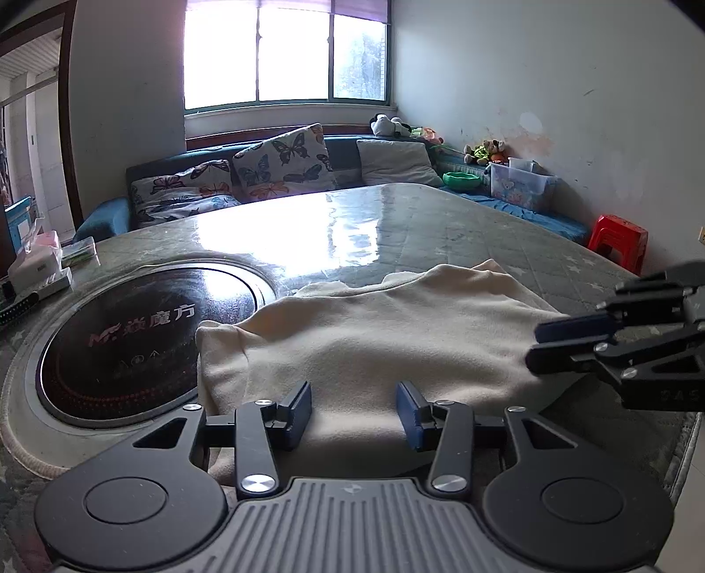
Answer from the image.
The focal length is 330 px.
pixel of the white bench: no white bench in view
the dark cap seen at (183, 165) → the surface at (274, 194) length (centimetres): not in view
Euclidean the surface at (267, 255)–the surface at (271, 48) (centimetres): 294.7
viewer distance to the table seen at (441, 228) (centimetres): 45.5
straight-line distance the cream garment seen at (388, 340) to the surface at (273, 84) (centimetres): 306.8
